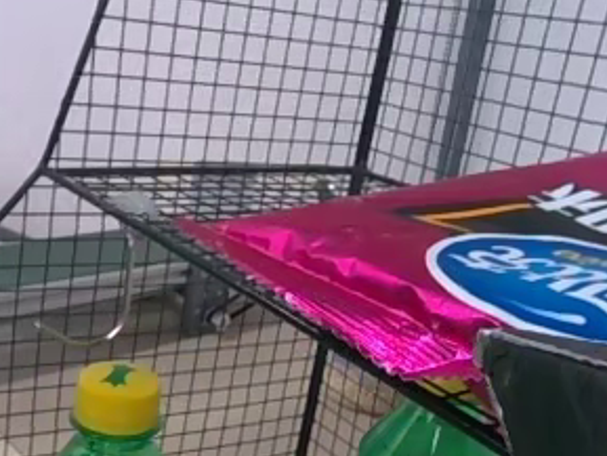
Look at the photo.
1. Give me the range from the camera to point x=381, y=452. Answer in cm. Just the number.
34.3
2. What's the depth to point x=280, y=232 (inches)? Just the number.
7.7
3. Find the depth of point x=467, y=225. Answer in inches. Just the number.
7.9
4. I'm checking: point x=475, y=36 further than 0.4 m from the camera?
Yes.
